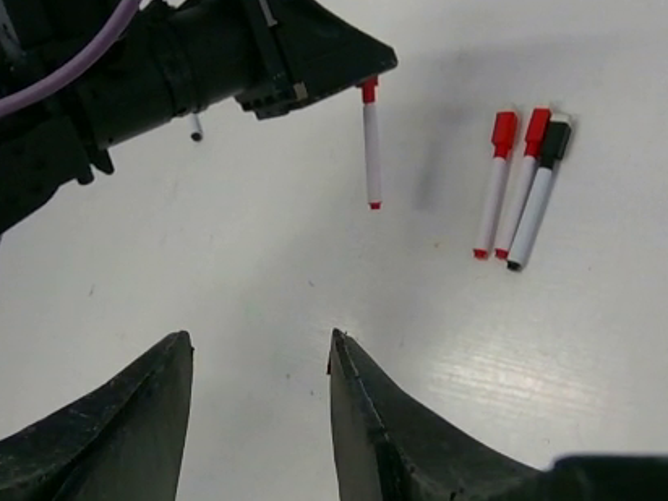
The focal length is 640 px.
(1) Say how far the tool tip is from the red cap seen at x=506, y=120. Use centimetres. Round it.
Solution: 36 centimetres
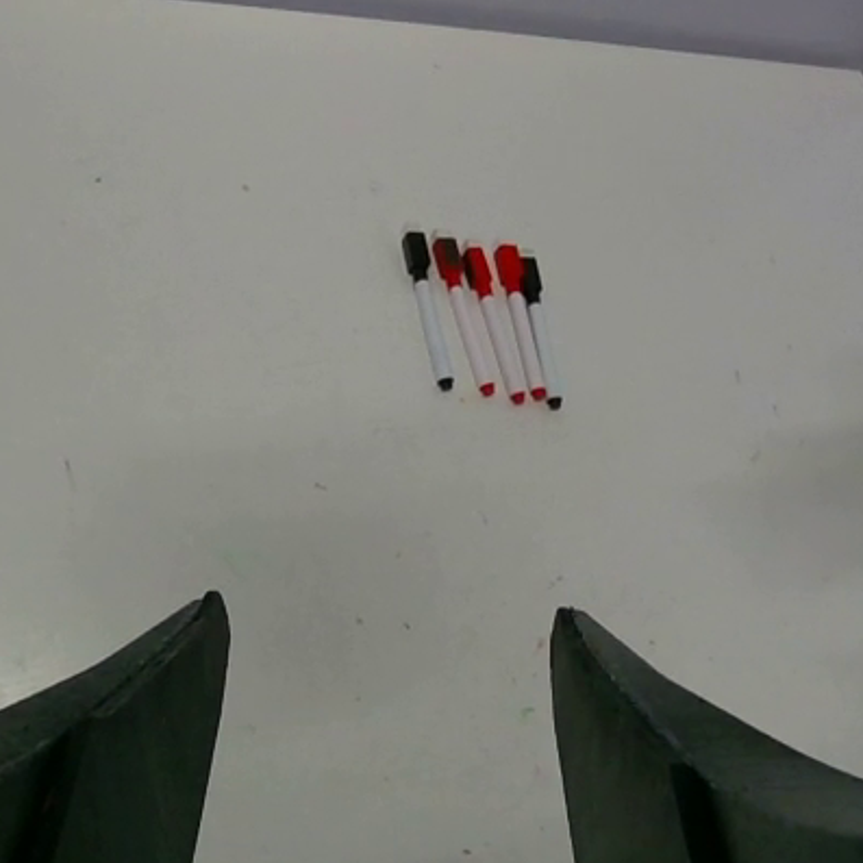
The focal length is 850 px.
(2) Say how far the tool tip is from the black cap seen at x=416, y=244. Use centimetres. Round it.
Solution: 42 centimetres
